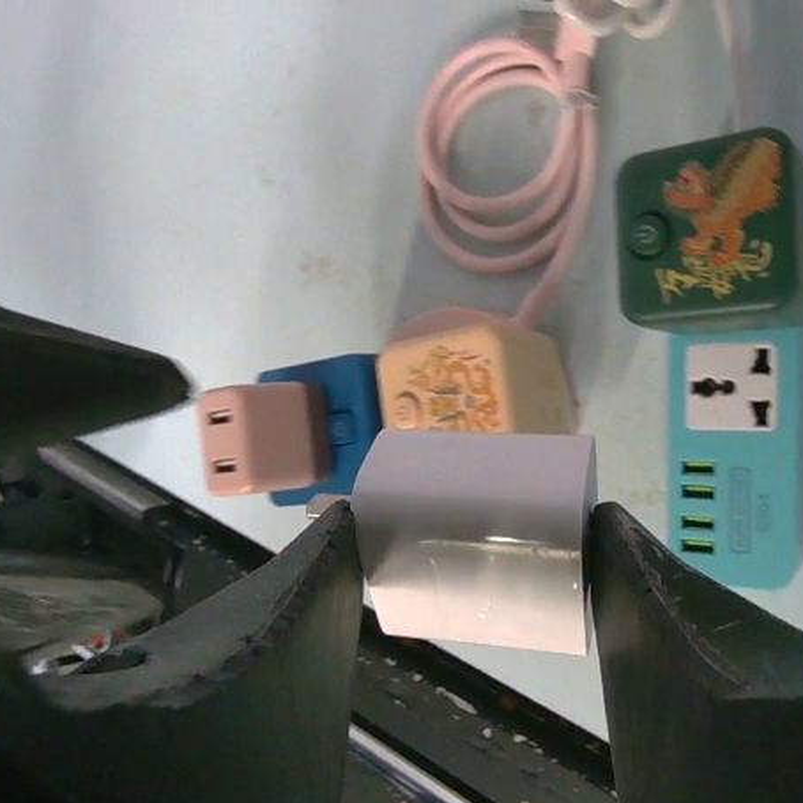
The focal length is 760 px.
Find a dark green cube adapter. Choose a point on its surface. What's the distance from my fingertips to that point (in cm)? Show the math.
Where the fingertips would meet: at (476, 517), depth: about 14.9 cm
Dark green cube adapter: at (715, 198), depth: about 23.2 cm
Ahead = object depth - fingertip depth = 23.2 - 14.9 = 8.3 cm
Right of the fingertips: about 7.2 cm
Down from the fingertips: about -8.7 cm
Distance = sqrt(ahead^2 + right^2 + down^2) = sqrt(8.3^2 + 7.2^2 + (-8.7)^2) = 14.0 cm
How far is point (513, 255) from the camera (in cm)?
35.9
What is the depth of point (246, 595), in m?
0.097
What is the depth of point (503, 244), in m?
0.365
